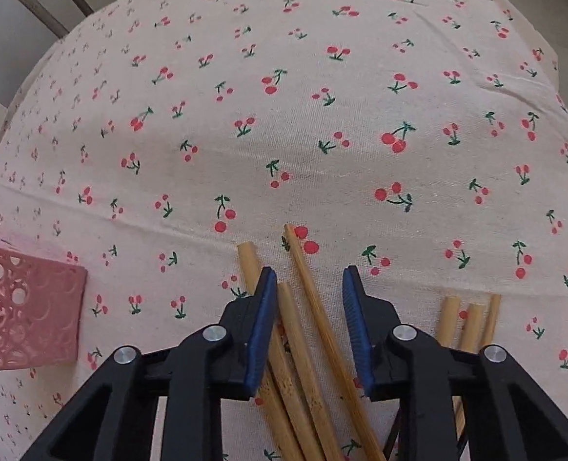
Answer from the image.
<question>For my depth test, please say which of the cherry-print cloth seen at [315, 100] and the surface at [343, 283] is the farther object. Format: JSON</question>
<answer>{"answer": "cherry-print cloth seen at [315, 100]"}</answer>
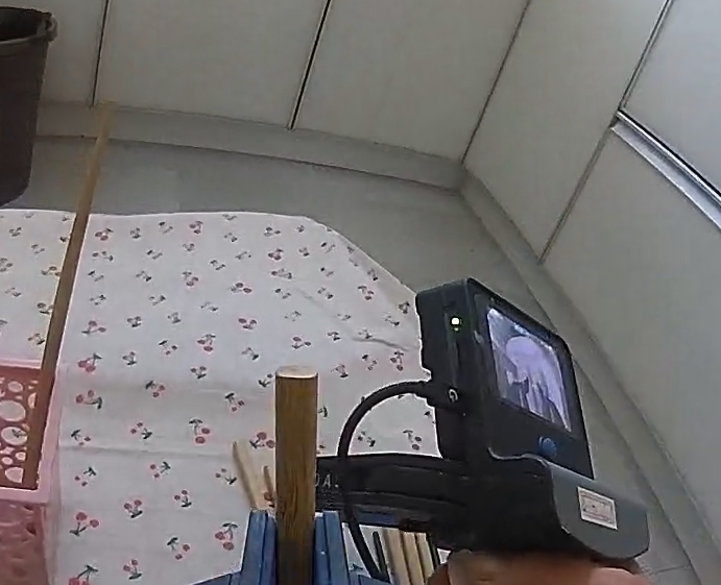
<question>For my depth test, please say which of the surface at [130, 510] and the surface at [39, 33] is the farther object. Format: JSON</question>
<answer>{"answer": "surface at [39, 33]"}</answer>
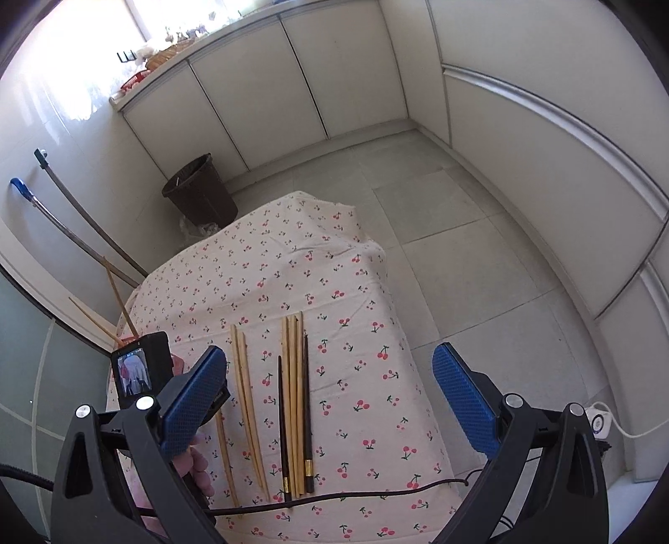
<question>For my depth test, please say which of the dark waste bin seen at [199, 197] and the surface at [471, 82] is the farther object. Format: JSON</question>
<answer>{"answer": "dark waste bin seen at [199, 197]"}</answer>
